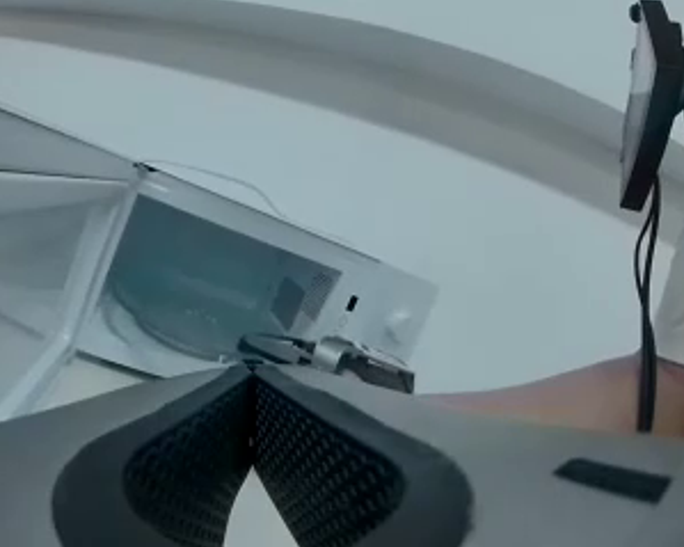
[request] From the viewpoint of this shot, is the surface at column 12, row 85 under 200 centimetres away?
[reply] yes
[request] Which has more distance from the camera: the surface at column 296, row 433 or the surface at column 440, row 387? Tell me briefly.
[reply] Farther: the surface at column 440, row 387
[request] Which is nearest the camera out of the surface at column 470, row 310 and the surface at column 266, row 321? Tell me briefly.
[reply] Should be the surface at column 266, row 321.
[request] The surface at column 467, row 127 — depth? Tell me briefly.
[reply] Maybe 76.8 centimetres.
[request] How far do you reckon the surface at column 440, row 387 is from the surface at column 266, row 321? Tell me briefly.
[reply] Roughly 42.9 centimetres.
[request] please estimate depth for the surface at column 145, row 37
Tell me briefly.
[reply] About 79.1 centimetres.
